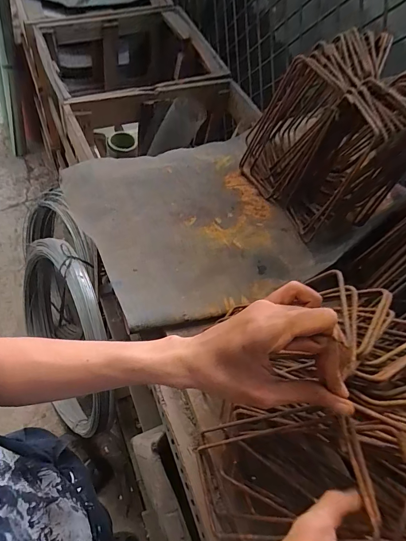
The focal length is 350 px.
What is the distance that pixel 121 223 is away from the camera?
57.7cm

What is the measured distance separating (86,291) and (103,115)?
2.046 ft

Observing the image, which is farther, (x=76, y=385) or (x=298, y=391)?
(x=76, y=385)

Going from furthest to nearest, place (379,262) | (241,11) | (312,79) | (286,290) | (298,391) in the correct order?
(241,11)
(312,79)
(379,262)
(286,290)
(298,391)

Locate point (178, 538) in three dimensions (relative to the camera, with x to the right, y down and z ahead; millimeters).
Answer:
(-37, 397, 445)

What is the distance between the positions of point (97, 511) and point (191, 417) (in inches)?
6.83

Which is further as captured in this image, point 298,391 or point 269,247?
point 269,247

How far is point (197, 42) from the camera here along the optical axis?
161.2 cm

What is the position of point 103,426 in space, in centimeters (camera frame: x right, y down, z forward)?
(-33.1, 52.1, 101.3)

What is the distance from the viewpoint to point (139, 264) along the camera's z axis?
0.534 metres

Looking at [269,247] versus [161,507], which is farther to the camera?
[269,247]

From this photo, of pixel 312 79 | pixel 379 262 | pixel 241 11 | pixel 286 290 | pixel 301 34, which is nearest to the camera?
pixel 286 290

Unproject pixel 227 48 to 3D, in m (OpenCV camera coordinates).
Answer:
(0.053, -0.832, 1.592)

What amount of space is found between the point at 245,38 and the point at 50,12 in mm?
768

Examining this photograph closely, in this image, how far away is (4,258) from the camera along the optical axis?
5.292ft

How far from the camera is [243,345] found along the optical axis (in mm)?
246

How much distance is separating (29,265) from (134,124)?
0.609 metres

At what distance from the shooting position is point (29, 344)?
31.0cm

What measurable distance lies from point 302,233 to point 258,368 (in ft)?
1.467

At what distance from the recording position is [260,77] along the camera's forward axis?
1415 mm

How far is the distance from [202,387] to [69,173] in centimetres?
49.8

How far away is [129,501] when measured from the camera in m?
1.115

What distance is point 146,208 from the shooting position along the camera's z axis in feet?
1.977
